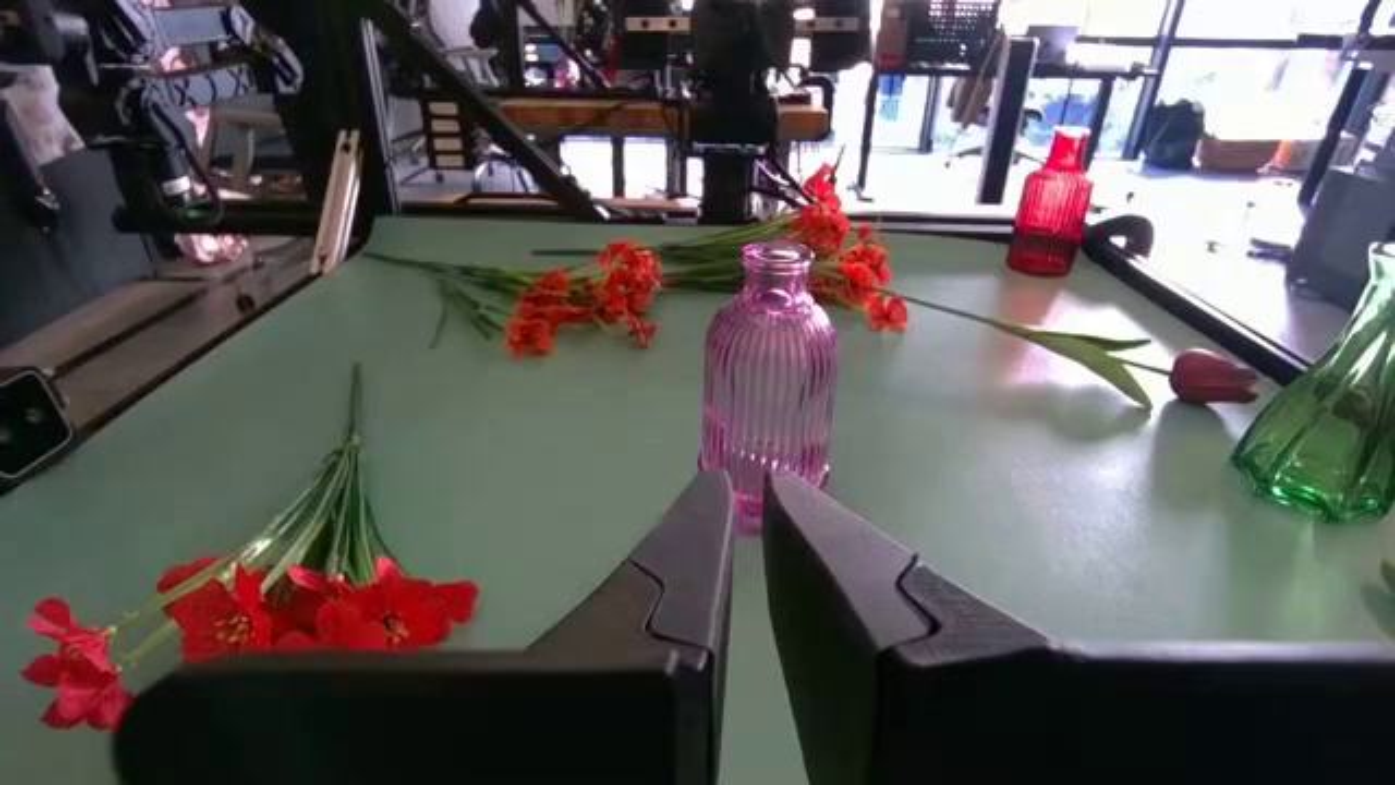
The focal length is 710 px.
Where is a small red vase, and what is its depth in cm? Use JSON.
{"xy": [1049, 227], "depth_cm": 63.8}
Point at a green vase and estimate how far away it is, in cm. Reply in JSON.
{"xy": [1315, 454], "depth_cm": 33.9}
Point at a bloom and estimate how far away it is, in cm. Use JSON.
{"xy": [1208, 380], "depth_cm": 42.8}
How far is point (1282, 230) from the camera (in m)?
3.41
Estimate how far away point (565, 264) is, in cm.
63.5
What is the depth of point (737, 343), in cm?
30.0
